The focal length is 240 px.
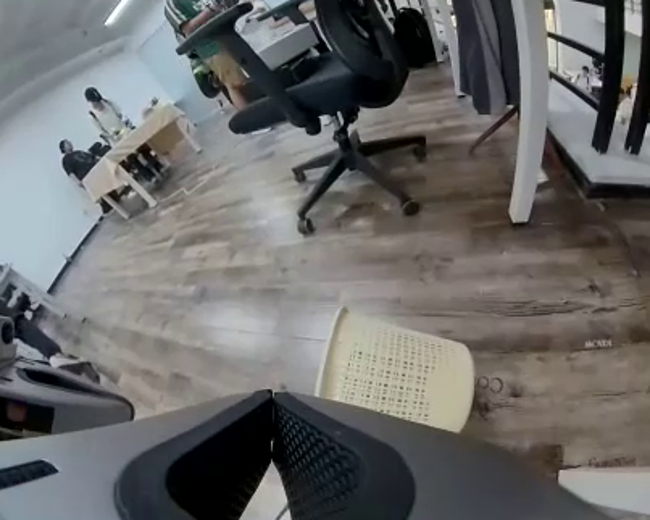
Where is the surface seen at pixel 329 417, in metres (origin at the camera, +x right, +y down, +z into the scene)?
(0.003, 0.057, 0.079)

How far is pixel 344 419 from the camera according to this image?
0.257ft

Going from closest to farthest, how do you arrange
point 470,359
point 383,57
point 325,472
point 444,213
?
1. point 325,472
2. point 470,359
3. point 383,57
4. point 444,213

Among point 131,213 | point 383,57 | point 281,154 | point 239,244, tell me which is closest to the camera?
point 383,57

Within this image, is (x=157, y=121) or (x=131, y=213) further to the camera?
(x=131, y=213)

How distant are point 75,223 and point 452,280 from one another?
4.801 m

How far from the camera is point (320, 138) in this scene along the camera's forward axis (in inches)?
60.06

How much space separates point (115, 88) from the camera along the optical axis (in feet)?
9.966

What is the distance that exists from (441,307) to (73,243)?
473.5 centimetres

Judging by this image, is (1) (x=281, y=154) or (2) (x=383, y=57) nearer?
(2) (x=383, y=57)

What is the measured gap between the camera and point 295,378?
62.5 cm

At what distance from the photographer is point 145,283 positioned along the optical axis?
1239 millimetres

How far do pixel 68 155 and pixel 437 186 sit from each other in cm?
487.0

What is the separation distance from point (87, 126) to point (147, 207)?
2.782 metres

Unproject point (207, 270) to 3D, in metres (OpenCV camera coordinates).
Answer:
(-0.565, 0.048, 1.076)

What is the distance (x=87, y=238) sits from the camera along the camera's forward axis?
2843 mm

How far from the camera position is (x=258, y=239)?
1074 millimetres

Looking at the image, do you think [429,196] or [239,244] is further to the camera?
[239,244]

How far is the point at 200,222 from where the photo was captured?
4.690 ft

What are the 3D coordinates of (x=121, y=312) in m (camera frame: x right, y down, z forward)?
(-1.249, 0.323, 1.158)

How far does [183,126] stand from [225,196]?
176.5 centimetres

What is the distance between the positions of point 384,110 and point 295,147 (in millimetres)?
628

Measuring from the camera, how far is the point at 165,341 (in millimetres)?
881
